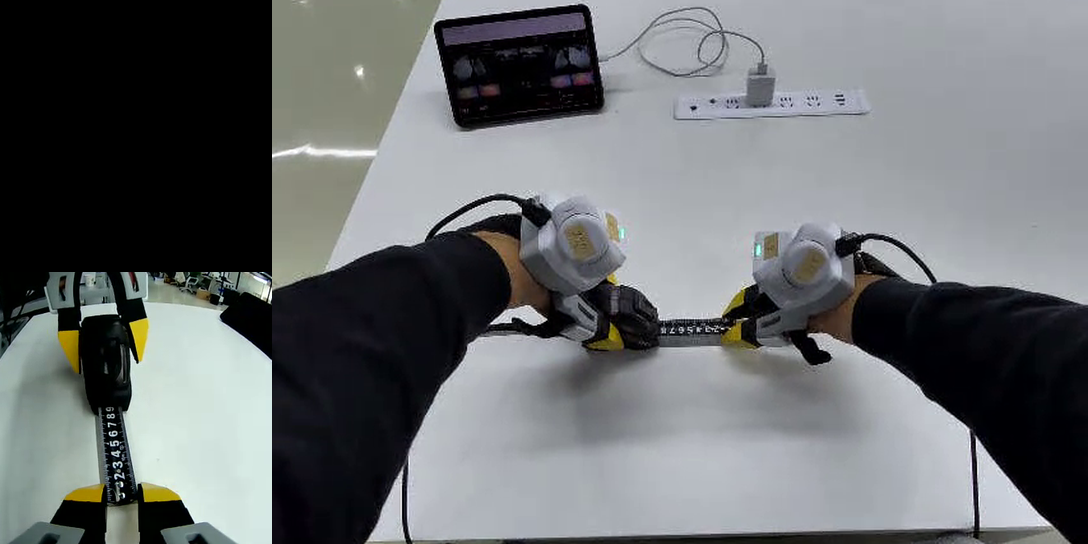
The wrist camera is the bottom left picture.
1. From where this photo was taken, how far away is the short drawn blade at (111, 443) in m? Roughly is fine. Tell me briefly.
Measured from the camera, the short drawn blade at (111, 443) is 0.14m away.
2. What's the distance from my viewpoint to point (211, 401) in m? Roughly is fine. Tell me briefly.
The camera sees point (211, 401) at a depth of 0.20m.
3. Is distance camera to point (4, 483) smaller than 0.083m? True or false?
False.
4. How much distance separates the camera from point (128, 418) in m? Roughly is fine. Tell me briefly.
From where the picture was taken, point (128, 418) is about 0.17m away.
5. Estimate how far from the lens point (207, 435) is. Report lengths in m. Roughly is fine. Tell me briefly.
Point (207, 435) appears at a camera distance of 0.17m.
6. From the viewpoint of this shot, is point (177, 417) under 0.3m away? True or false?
True.
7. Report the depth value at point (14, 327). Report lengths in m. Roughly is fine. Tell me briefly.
The distance from the camera to point (14, 327) is 1.01m.
